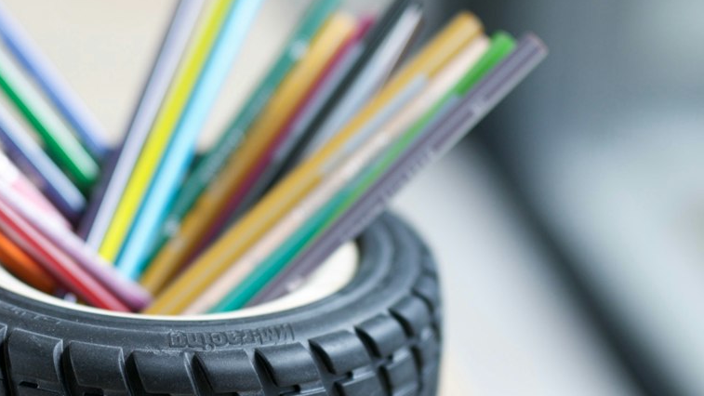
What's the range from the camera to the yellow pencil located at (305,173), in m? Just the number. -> 0.538
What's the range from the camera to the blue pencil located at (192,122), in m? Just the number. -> 0.578
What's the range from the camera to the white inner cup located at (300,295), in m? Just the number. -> 0.516
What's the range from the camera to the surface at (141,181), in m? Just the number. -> 0.572
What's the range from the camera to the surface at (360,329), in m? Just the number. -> 0.498
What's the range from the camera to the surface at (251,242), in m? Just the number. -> 0.538
